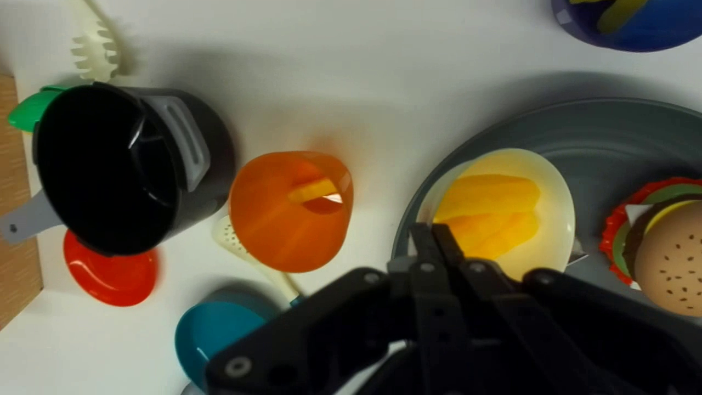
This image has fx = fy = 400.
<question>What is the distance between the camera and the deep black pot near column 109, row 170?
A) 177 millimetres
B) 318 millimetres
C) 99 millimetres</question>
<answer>B</answer>
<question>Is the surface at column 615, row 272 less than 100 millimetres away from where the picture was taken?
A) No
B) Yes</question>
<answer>A</answer>
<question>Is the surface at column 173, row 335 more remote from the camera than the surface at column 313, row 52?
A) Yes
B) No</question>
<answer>A</answer>
